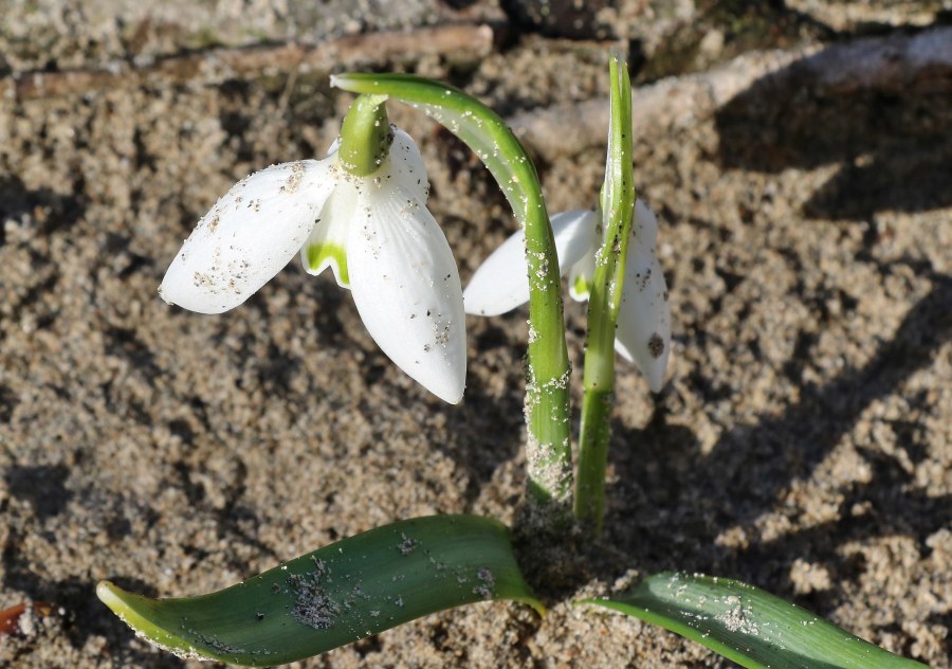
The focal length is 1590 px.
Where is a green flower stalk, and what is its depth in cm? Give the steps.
Pixel: (537, 261)
Endpoints: (452, 87), (569, 509)
Apparent size = sqrt((569 - 452)**2 + (509 - 87)**2) = 438 px
True size ~ 4.9 cm
Depth = focal length * true size / apparent size = 1590 * 4.9 / 438 = 17.8 cm
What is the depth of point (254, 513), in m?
0.222
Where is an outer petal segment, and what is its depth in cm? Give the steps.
Pixel: (408, 287)
Endpoints: (372, 179), (449, 401)
Apparent size = sqrt((449 - 372)**2 + (401 - 179)**2) = 235 px
True size ~ 2.5 cm
Depth = focal length * true size / apparent size = 1590 * 2.5 / 235 = 16.9 cm
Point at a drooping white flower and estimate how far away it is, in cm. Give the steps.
Pixel: (345, 242)
Endpoints: (207, 213), (461, 295)
Apparent size = sqrt((461 - 207)**2 + (295 - 213)**2) = 267 px
True size ~ 2.9 cm
Depth = focal length * true size / apparent size = 1590 * 2.9 / 267 = 17.3 cm
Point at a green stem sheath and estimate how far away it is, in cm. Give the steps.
Pixel: (605, 304)
Endpoints: (588, 520), (626, 67)
Apparent size = sqrt((626 - 588)**2 + (520 - 67)**2) = 455 px
True size ~ 5.4 cm
Depth = focal length * true size / apparent size = 1590 * 5.4 / 455 = 18.9 cm
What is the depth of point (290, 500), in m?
0.223
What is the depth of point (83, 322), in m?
0.240
